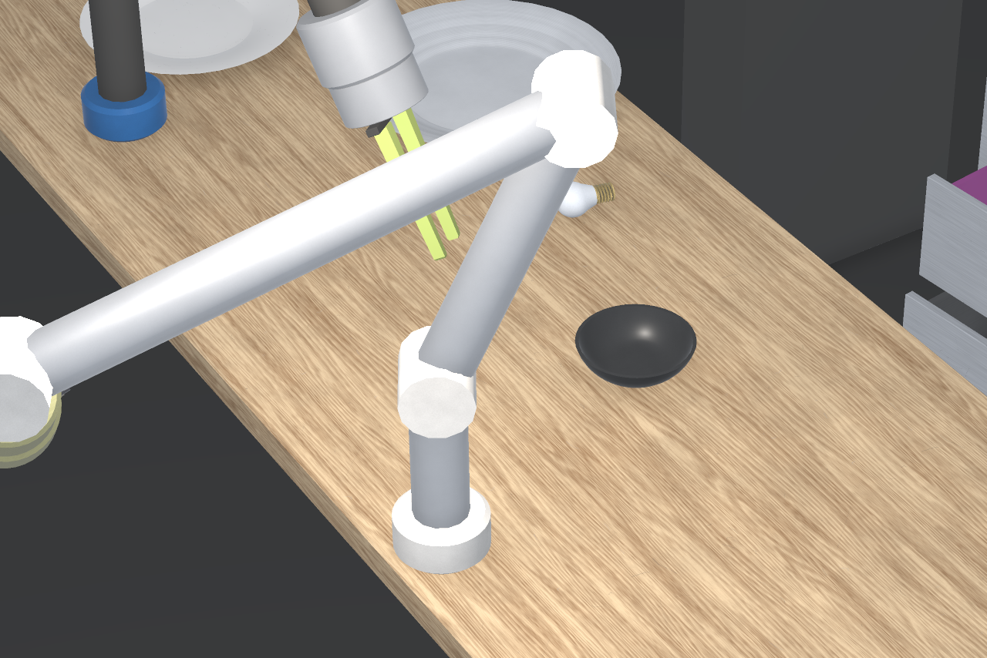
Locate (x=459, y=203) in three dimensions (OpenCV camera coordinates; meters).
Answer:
(-0.030, -0.108, 2.686)

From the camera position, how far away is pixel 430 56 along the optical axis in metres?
2.868

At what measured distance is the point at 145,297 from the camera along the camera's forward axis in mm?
2006

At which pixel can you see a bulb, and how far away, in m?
(585,198), 2.651 m

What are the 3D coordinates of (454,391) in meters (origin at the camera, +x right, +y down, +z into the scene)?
(-0.028, 0.044, 2.203)

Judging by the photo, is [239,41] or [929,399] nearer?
[929,399]

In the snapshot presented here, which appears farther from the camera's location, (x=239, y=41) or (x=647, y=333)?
(x=239, y=41)

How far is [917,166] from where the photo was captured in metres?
4.152

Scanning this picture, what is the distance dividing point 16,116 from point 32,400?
87.5 cm

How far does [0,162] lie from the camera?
172.81 inches

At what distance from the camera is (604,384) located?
8.145ft

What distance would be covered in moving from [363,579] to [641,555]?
1391 millimetres

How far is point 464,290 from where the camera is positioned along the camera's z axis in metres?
2.169

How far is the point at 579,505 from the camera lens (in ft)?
7.761

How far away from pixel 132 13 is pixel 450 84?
0.305 m

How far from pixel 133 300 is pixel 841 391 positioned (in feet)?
2.277

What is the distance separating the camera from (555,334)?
2536 millimetres

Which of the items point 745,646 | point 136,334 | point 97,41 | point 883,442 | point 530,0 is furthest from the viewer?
point 530,0
